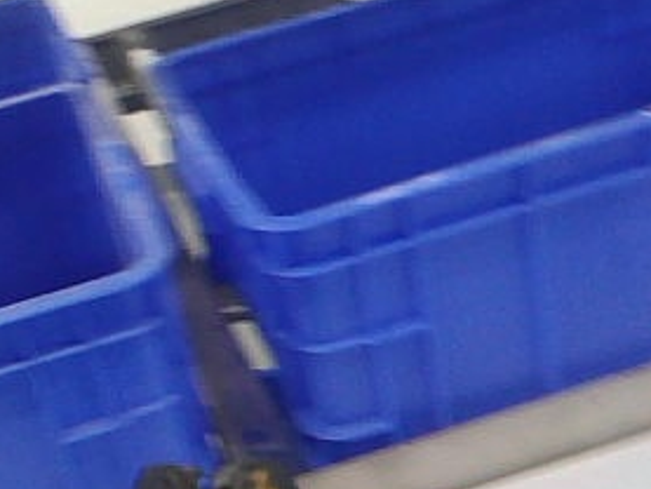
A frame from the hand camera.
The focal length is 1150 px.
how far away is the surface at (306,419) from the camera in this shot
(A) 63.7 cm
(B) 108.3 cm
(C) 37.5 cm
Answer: A
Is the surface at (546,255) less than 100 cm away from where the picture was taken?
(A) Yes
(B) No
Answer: A
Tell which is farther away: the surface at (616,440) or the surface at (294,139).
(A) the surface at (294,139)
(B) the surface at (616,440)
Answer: A
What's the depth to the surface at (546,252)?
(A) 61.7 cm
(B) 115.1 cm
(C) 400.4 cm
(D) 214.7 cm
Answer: A
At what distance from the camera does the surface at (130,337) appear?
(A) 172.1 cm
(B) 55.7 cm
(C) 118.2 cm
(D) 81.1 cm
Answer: B
